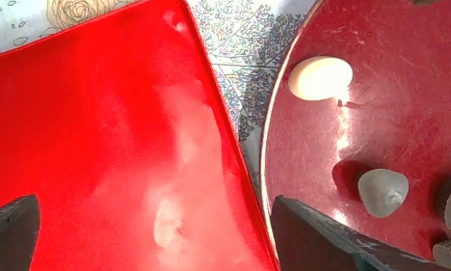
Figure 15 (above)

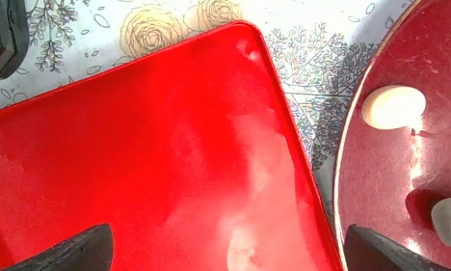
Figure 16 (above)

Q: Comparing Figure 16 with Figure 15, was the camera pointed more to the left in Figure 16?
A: Yes
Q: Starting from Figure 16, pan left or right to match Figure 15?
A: Right
